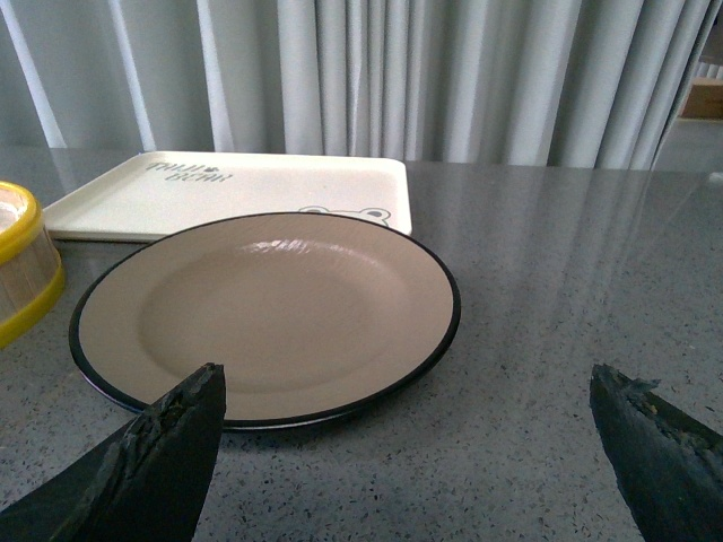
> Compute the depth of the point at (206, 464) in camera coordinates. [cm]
Around 9.3 centimetres.
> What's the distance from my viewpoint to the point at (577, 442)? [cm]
Around 23.9 centimetres.
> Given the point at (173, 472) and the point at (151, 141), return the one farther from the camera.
The point at (151, 141).
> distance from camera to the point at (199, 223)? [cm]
Around 47.8 centimetres.
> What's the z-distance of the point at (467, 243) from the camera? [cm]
Around 45.1 centimetres.
